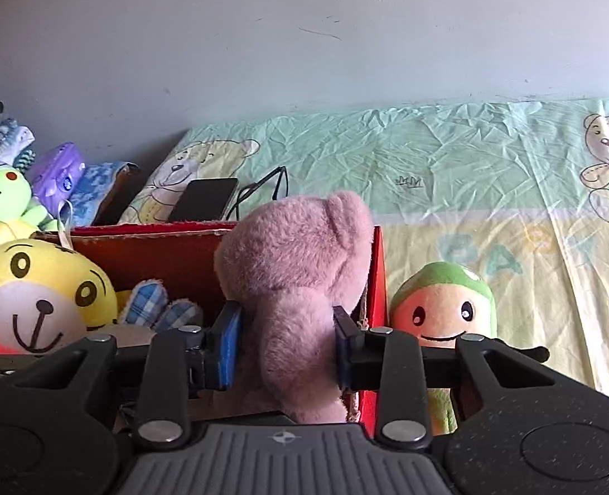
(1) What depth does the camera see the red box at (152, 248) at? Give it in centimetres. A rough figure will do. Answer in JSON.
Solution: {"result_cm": 29}
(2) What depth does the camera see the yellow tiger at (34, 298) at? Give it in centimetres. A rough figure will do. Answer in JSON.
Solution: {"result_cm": 24}
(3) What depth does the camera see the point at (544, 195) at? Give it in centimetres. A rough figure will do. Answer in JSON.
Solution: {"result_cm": 41}
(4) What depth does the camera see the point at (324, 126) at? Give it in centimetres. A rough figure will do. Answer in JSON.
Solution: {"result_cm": 60}
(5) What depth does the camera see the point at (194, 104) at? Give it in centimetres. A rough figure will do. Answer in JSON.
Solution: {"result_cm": 67}
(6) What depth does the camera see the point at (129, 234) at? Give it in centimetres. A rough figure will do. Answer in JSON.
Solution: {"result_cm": 29}
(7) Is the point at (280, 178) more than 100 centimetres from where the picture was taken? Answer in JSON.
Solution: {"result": false}
